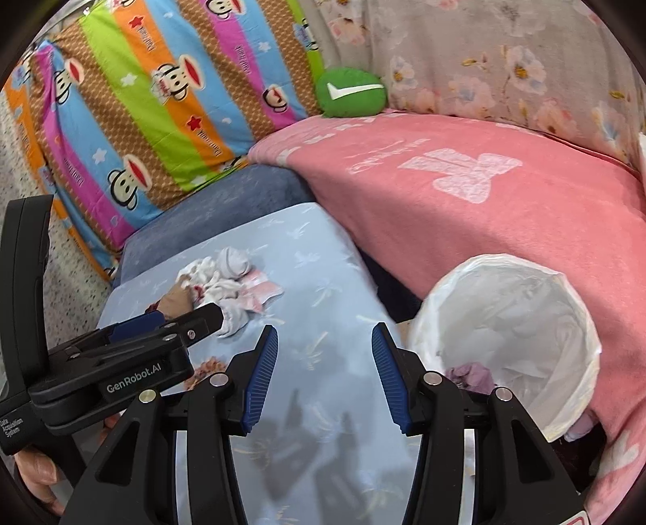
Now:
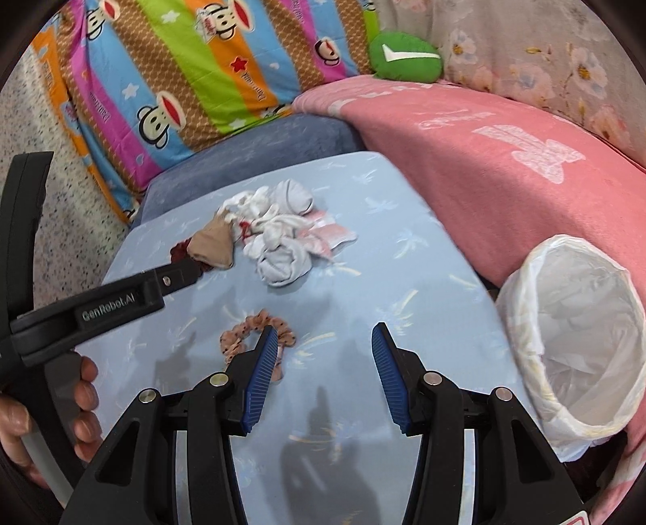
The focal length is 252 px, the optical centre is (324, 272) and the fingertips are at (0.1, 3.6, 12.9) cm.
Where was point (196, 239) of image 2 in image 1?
[163, 302]
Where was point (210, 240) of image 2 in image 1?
[173, 303]
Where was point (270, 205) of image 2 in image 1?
[214, 271]
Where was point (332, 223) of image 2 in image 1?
[265, 281]
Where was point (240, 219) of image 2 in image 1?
[193, 285]
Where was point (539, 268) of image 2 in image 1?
[445, 296]
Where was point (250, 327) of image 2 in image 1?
[204, 370]
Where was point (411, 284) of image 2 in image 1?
[324, 327]
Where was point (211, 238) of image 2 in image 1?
[174, 301]
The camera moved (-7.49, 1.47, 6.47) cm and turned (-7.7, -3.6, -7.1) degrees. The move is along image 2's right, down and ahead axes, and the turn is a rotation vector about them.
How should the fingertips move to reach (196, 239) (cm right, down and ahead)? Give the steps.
In image 1: (163, 302)
Lens distortion: too large to triangulate
Depth ≈ 31.1 cm
Right of the camera ≈ -17.5 cm
Down from the camera ≈ -4.5 cm
From the fingertips = (right, down, depth) - fingertips = (-17.5, -4.5, 31.1) - (0.1, 3.6, 12.9) = (-17.6, -8.1, 18.2) cm
Between the fingers? no
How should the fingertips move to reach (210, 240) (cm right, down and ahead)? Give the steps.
In image 1: (173, 303)
Lens distortion: too large to triangulate
Depth ≈ 30.7 cm
Right of the camera ≈ -15.2 cm
Down from the camera ≈ -4.1 cm
From the fingertips = (right, down, depth) - fingertips = (-15.2, -4.1, 30.7) - (0.1, 3.6, 12.9) = (-15.3, -7.7, 17.8) cm
Between the fingers? no
